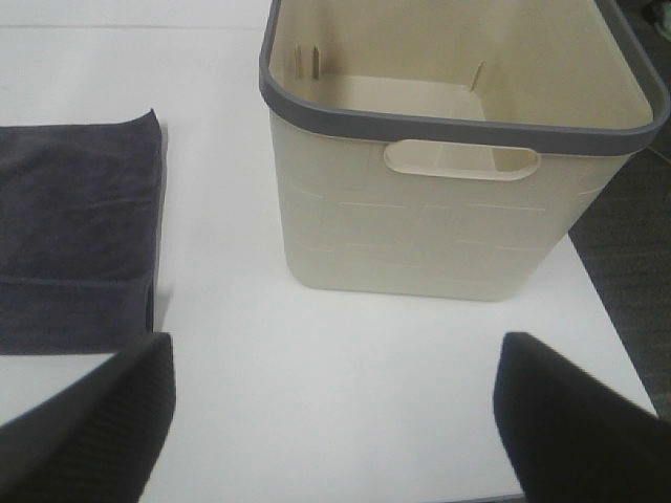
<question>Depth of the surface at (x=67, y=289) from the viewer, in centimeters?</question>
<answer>around 44.5 cm</answer>
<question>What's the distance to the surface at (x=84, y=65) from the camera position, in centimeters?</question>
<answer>around 64.9 cm</answer>
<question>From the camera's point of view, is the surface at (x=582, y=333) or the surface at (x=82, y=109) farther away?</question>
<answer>the surface at (x=82, y=109)</answer>
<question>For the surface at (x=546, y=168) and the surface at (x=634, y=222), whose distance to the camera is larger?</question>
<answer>the surface at (x=634, y=222)</answer>
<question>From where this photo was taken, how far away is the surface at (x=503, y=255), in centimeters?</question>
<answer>around 40.2 cm</answer>
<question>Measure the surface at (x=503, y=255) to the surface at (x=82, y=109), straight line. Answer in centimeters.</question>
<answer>around 48.4 cm</answer>
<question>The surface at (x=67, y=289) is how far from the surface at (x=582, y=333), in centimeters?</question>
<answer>around 43.9 cm</answer>
